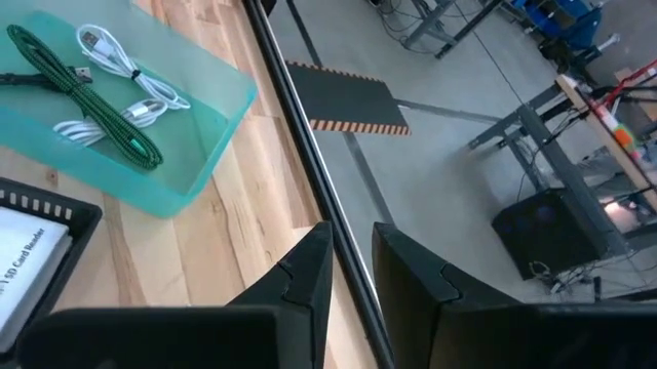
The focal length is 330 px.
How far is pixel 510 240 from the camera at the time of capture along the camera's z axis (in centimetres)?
241.4

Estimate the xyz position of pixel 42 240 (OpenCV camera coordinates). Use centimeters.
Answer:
(-20.5, 4.1, 23.8)

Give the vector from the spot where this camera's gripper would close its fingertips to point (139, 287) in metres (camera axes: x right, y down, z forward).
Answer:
(-0.174, 0.072, 0.180)

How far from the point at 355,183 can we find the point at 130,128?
1600mm

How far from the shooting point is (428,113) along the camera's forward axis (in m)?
2.856

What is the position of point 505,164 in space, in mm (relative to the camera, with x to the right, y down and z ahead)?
(1711, -182, 3158)

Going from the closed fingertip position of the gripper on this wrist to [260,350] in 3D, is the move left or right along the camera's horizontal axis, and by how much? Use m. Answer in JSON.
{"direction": "left", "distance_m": 0.017}

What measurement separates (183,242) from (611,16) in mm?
5890

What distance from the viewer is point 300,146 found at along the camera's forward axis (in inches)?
18.96

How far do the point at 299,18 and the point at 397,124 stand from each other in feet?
3.544

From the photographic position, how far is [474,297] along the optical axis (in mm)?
61

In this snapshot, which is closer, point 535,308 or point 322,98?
point 535,308

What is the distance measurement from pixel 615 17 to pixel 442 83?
285.6 cm

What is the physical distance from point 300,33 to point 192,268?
7.805 ft

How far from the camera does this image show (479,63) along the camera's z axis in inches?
171.62

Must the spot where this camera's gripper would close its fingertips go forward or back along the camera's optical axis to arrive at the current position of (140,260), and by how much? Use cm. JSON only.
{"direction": "forward", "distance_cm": 19.1}

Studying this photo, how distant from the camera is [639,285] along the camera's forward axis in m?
3.117

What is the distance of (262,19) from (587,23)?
562.4cm

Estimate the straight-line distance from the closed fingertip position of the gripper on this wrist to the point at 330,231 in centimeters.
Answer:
1.5

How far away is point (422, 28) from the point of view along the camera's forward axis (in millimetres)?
3248

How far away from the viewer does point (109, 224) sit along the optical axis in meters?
0.300

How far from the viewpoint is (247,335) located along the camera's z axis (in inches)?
1.31

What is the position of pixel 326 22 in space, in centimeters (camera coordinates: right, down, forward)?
(1.0, -131.5, 270.3)

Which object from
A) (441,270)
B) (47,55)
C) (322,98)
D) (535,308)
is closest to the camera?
(535,308)

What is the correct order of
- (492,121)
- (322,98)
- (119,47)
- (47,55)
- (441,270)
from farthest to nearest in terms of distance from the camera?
(492,121) → (322,98) → (119,47) → (47,55) → (441,270)

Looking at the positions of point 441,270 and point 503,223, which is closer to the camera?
point 441,270

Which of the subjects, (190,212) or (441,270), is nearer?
(441,270)
